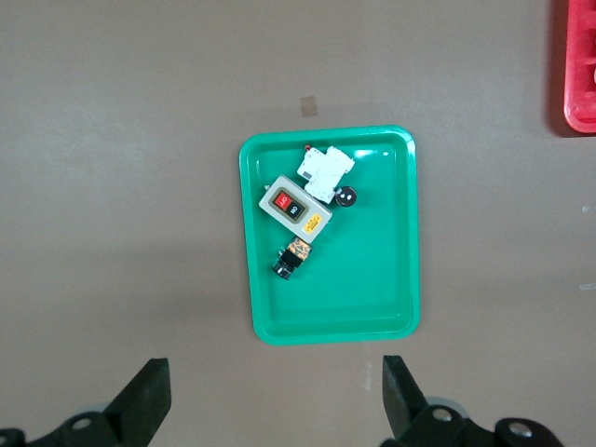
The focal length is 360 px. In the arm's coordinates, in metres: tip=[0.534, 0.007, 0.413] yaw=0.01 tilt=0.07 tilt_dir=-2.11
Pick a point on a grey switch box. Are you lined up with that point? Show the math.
Grey switch box: at (295, 209)
Where the gripper would land: (302, 233)
Error right in the picture ~ -0.010 m
Error up in the picture ~ 0.035 m
Picture right, in the arm's axes = (cos(yaw), sin(yaw)) = (cos(0.01), sin(0.01)) = (1.000, 0.010)
Picture up, in the arm's axes = (-sin(yaw), cos(yaw)) = (-0.010, 1.000)
Move = error right * picture right + error up * picture up = -0.010 * (1.000, 0.010) + 0.035 * (-0.010, 1.000) = (-0.010, 0.035) m
Target = tip + move = (0.534, 0.007) + (-0.010, 0.035) = (0.524, 0.042) m
Distance to move = sqrt((-0.010)**2 + 0.035**2) = 0.036 m
Lined up (within 0.02 m)? 0.036 >= 0.02, so no
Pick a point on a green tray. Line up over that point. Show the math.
Green tray: at (326, 321)
Where the gripper would land: (302, 233)
Error right in the picture ~ 0.034 m
Error up in the picture ~ -0.155 m
Picture right, in the arm's axes = (cos(yaw), sin(yaw)) = (cos(0.01), sin(0.01)) = (1.000, 0.010)
Picture up, in the arm's axes = (-sin(yaw), cos(yaw)) = (-0.010, 1.000)
Move = error right * picture right + error up * picture up = 0.034 * (1.000, 0.010) + (-0.155) * (-0.010, 1.000) = (0.036, -0.155) m
Target = tip + move = (0.534, 0.007) + (0.036, -0.155) = (0.570, -0.148) m
Distance to move = sqrt(0.036**2 + (-0.155)**2) = 0.159 m
Lined up before the move (within 0.02 m)? 0.159 >= 0.02, so no
